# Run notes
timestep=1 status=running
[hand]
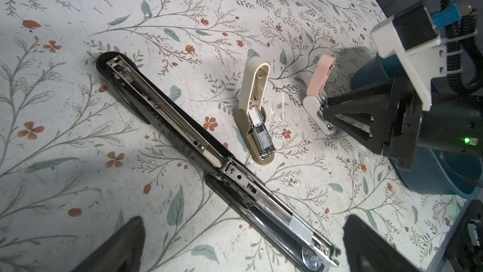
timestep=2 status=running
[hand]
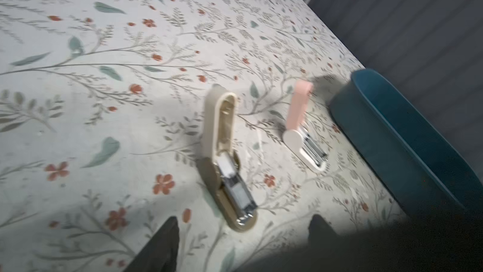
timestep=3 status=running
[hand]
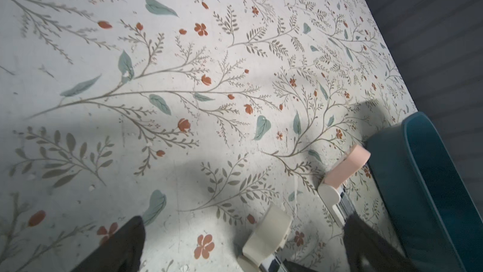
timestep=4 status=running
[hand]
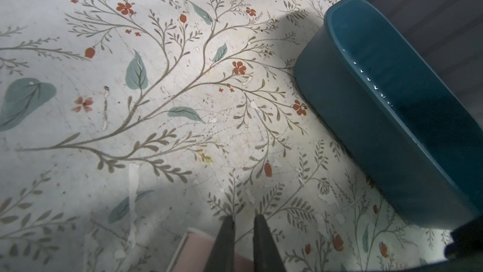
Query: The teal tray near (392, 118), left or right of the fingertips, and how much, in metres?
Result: 0.118 m to the right
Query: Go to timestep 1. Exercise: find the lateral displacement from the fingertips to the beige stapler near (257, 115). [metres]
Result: 0.017 m to the right
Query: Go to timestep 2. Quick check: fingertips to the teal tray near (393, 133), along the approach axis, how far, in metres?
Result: 0.169 m
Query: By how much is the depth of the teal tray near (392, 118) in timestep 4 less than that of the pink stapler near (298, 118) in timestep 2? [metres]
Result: 0.074 m
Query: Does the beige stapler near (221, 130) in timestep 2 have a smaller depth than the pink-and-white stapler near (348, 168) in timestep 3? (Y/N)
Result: Y
